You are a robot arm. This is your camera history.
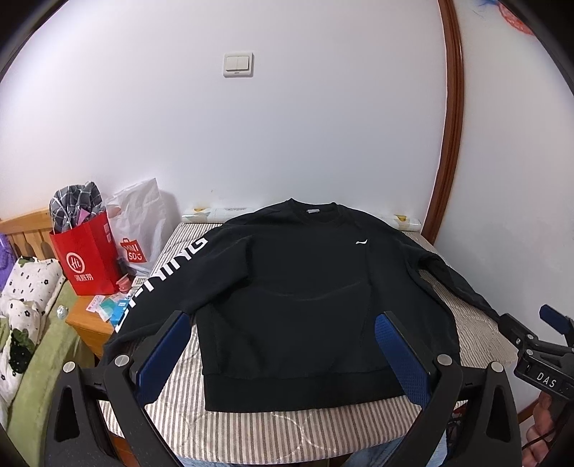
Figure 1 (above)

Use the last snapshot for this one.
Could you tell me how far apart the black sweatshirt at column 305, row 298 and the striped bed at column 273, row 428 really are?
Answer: Approximately 25.1 cm.
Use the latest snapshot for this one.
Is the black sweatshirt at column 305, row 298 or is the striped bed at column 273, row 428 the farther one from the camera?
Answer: The black sweatshirt.
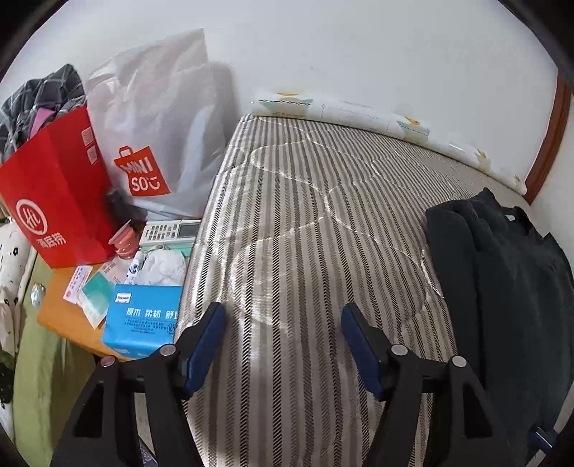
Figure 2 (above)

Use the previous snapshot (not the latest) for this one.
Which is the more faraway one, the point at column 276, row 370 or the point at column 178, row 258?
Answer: The point at column 178, row 258.
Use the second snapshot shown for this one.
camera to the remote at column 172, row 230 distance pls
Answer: Approximately 33.5 cm.
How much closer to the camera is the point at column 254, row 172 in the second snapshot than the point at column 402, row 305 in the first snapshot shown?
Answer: 19.7 cm.
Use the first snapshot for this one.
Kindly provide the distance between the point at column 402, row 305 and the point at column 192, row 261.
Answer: Approximately 49.0 cm.
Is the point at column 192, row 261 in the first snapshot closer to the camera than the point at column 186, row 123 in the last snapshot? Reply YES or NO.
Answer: NO.
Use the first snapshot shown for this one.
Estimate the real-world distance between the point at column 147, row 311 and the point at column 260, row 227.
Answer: Approximately 38.4 cm.
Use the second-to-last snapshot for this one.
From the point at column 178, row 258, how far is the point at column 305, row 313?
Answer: Approximately 33.5 cm.
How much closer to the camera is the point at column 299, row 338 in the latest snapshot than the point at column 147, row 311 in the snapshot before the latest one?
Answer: 24.2 cm.
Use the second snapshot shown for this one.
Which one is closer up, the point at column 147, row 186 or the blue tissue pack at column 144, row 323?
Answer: The blue tissue pack at column 144, row 323.
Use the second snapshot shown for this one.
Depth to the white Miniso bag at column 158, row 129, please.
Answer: Approximately 23.6 cm.
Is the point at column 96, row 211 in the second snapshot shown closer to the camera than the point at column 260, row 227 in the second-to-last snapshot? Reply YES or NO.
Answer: YES.
